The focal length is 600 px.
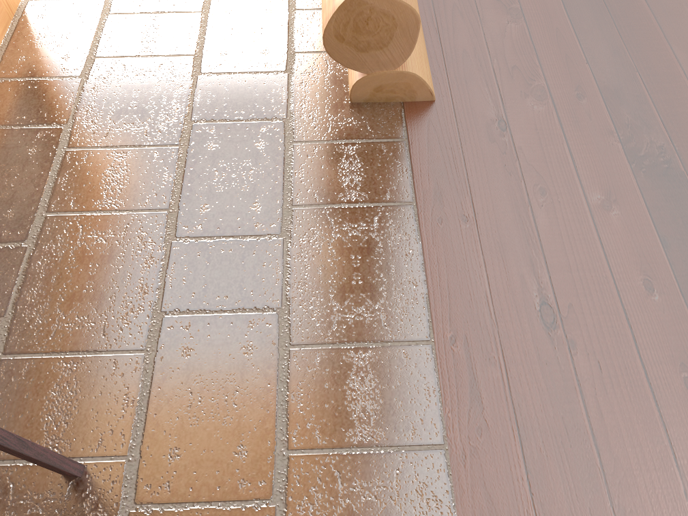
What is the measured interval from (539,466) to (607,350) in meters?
0.41

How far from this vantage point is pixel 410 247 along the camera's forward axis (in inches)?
75.9

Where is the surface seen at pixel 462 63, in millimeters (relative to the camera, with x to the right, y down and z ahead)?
(480, -787, 2447)

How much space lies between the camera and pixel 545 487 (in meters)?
1.51

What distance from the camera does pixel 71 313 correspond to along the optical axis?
1.80m

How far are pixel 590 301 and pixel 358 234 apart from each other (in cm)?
74

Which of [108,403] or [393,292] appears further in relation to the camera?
[393,292]

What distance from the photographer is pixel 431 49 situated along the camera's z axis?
2.50 m

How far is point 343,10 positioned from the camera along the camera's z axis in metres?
2.00

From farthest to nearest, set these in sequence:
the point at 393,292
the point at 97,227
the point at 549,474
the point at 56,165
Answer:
the point at 56,165
the point at 97,227
the point at 393,292
the point at 549,474

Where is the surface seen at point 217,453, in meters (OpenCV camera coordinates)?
(-0.33, 0.51, 1.56)

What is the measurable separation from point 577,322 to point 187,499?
118cm

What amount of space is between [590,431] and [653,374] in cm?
27

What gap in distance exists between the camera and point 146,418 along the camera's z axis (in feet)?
5.30

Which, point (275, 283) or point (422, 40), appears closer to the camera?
point (275, 283)

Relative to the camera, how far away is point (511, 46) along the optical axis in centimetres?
251

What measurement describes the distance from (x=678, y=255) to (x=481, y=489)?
100 centimetres

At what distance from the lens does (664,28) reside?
101 inches

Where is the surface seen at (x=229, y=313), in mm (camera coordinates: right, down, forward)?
(-340, 164, 1797)

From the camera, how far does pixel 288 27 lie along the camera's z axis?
2.59m

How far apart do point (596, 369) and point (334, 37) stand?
4.44 feet

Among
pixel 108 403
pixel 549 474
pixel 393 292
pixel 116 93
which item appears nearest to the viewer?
pixel 549 474

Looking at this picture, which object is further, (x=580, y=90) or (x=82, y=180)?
(x=580, y=90)
